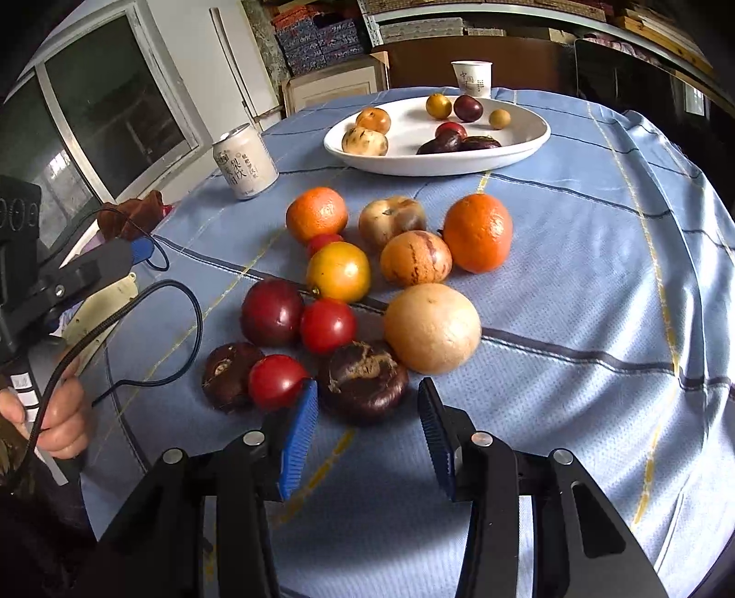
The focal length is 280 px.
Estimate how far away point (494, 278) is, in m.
0.158
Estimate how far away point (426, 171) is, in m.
0.208
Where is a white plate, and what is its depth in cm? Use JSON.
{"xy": [412, 127], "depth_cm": 32.4}
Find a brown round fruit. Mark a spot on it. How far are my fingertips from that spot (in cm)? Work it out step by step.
Where the fingertips would meet: at (371, 392), depth ~ 12.9 cm
Brown round fruit: at (414, 258), depth ~ 13.7 cm
Forward = object depth - fingertip depth = 13.7 - 12.9 = 0.8 cm
Right of the fingertips ~ 2.1 cm
Down from the fingertips ~ -6.4 cm
Straight-line distance = sqrt(forward**2 + right**2 + down**2) = sqrt(0.8**2 + 2.1**2 + (-6.4)**2) = 6.8 cm
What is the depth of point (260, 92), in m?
1.151
